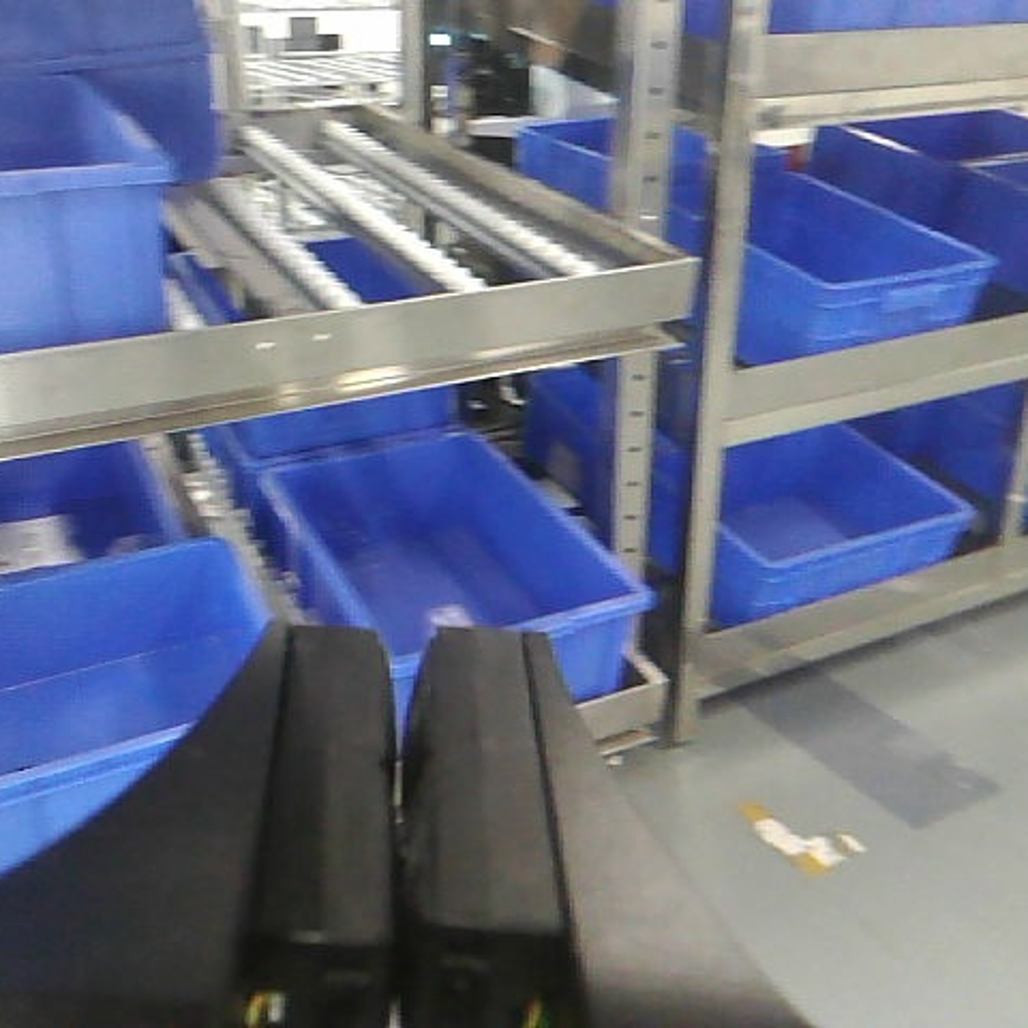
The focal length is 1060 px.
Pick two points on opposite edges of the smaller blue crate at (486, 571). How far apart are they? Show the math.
Actual size ≈ 38.4 cm
Edges: (303, 605), (604, 551)
Size in the image = √((604 − 303)² + (605 − 551)²) = 306 px
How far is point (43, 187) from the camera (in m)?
0.86
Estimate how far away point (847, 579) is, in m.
1.55
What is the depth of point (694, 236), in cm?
141.5
